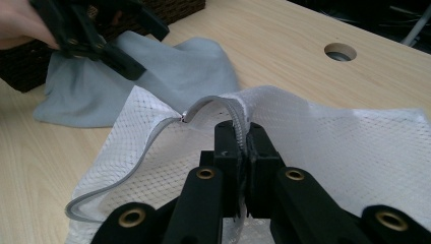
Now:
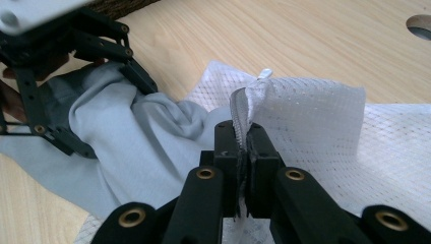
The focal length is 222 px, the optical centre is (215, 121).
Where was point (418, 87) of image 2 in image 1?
[332, 95]
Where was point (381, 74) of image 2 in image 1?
[306, 87]
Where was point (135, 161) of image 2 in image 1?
[115, 163]
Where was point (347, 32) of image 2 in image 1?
[282, 57]
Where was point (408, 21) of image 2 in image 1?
[325, 48]
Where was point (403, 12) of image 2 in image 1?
[321, 41]
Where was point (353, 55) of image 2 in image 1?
[286, 74]
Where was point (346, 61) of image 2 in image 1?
[281, 79]
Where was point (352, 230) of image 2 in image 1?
on the gripper
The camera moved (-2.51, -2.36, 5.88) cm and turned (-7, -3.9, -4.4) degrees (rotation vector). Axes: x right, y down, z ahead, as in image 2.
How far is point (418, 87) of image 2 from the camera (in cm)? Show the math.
In image 1: (332, 95)
Lens distortion: small
With the camera's turn undone = (332, 95) rotated by (7, 3.9, 4.4) degrees = (358, 76)
Shift in x = 358 - 418 = -60 px
Pixels from centre = 358 - 215 = 143 px
Depth = (focal length * move right - pixels from centre * move ahead) / shift = (222 * (-2.51) - 143 * 5.88) / (-60) = (-557.22 - 840.84) / (-60) = -1398.06 / (-60) = 23.3 cm
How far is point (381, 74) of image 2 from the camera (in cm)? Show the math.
In image 1: (306, 87)
Lens distortion: small
With the camera's turn undone = (306, 87) rotated by (7, 3.9, 4.4) degrees = (330, 65)
Shift in x = 330 - 381 = -51 px
Pixels from centre = 330 - 215 = 115 px
Depth = (focal length * move right - pixels from centre * move ahead) / shift = (222 * (-2.51) - 115 * 5.88) / (-51) = (-557.22 - 676.2) / (-51) = -1233.42 / (-51) = 24.2 cm
